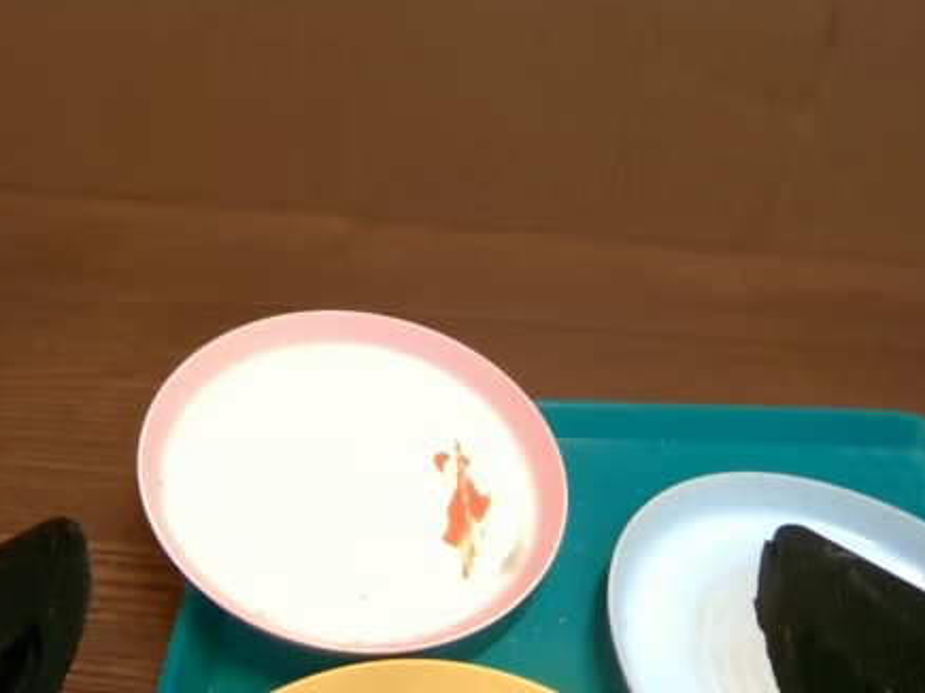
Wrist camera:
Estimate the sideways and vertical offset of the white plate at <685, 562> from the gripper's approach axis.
Right 11.1 centimeters / down 15.4 centimeters.

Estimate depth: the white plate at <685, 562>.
29.4 centimeters.

